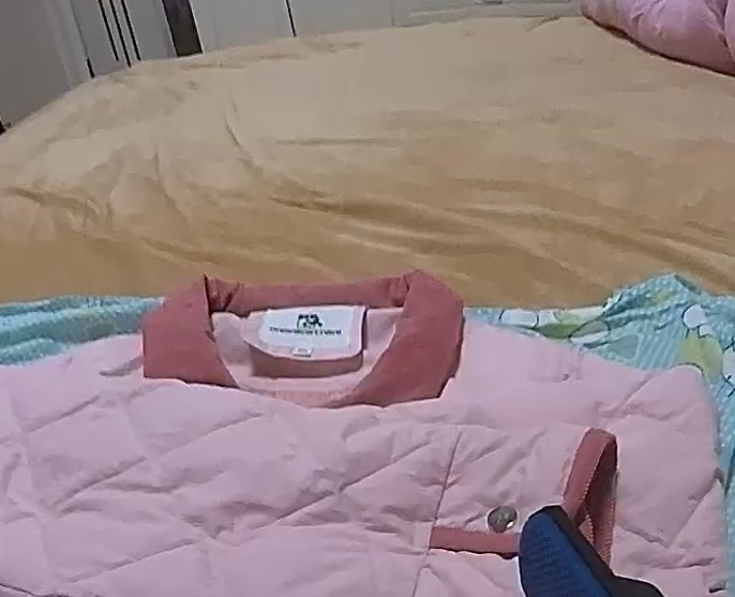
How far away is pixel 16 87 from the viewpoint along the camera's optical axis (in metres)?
2.684

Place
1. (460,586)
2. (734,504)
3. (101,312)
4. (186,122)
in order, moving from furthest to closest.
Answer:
(186,122) > (101,312) > (734,504) > (460,586)

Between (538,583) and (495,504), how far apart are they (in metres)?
0.194

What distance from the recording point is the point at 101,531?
292 mm

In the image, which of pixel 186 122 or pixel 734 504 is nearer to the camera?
pixel 734 504

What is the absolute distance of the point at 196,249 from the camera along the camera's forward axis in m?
0.672

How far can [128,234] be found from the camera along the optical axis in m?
0.729

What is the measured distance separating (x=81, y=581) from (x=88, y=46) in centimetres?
336.6

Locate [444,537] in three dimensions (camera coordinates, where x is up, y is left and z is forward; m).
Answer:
(-0.109, -0.038, 0.290)

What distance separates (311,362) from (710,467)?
10.73 inches

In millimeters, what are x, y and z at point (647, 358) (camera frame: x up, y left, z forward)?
(-41, -206, 450)

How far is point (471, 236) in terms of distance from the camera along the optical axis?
0.628m

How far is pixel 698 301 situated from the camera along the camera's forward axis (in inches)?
18.67

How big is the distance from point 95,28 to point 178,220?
9.047 ft

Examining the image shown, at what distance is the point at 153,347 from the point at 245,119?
2.259 ft

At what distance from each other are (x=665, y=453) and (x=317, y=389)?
232 mm

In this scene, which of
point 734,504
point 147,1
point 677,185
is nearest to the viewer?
point 734,504

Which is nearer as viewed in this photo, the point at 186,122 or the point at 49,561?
the point at 49,561

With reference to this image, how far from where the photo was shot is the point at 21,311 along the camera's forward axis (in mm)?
606

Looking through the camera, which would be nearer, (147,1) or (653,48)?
(653,48)

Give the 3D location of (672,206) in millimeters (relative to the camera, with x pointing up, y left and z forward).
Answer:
(100, -331, 651)

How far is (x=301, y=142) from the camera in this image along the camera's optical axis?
3.022 ft

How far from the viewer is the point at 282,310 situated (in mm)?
511
